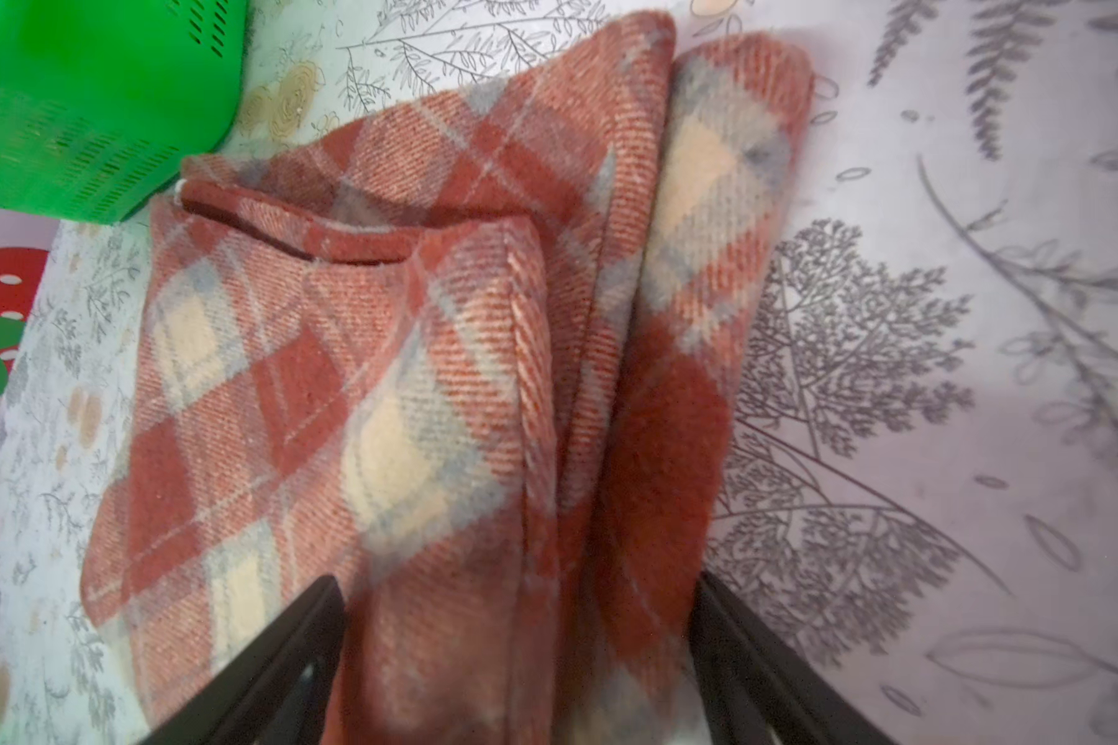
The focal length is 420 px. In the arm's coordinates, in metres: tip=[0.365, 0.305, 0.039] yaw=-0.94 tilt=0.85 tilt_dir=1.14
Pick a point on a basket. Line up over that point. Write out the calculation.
Basket: pixel (76, 94)
Going straight down, the gripper lands at: (555, 577)
Gap right in the picture ≈ -0.211 m
Gap up in the picture ≈ 0.194 m
Picture right, in the arm's axes = (cos(yaw), sin(yaw)) = (cos(-0.94), sin(-0.94)) = (0.590, -0.808)
Picture up, in the arm's axes = (-sin(yaw), cos(yaw)) = (0.808, 0.590)
Move = gap right × picture right + gap up × picture up = -0.211 × (0.590, -0.808) + 0.194 × (0.808, 0.590) = (0.032, 0.285) m
Target = tip + move = (0.365, 0.305) + (0.032, 0.285) = (0.397, 0.590) m
Length of the move = √(0.032² + 0.285²) = 0.287 m
Lined up to begin with (within 0.02 m)? 0.287 ≥ 0.02, so no
